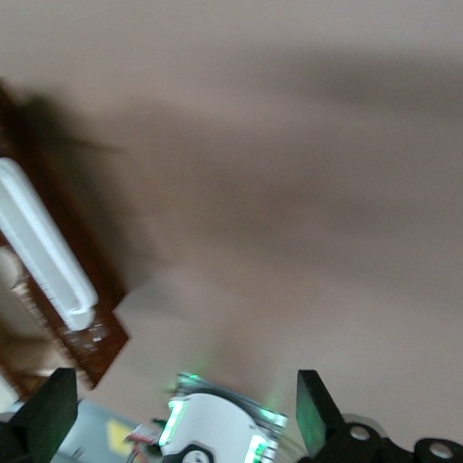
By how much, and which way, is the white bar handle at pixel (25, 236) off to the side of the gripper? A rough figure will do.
Left 16 centimeters
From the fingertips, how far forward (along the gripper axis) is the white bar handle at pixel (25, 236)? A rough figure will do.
Approximately 20 centimeters
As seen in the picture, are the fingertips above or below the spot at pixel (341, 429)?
Above
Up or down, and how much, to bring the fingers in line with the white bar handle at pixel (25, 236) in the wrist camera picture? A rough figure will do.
Up 2 centimeters
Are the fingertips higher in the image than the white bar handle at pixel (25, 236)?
No
